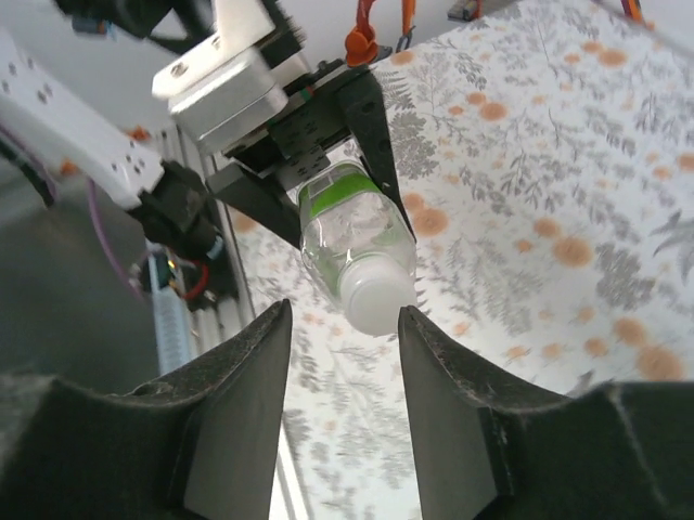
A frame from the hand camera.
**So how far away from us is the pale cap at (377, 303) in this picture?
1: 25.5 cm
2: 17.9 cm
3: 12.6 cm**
2

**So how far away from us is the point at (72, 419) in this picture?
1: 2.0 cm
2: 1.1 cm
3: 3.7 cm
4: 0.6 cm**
3

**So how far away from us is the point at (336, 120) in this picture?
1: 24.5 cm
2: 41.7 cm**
1

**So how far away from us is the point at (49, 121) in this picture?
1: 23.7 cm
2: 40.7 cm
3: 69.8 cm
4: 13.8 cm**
2

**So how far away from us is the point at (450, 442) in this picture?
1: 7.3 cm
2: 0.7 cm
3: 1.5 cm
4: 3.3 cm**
1

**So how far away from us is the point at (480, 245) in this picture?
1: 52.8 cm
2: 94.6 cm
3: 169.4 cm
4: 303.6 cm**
1

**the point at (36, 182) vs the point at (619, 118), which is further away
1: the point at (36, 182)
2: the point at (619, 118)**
1

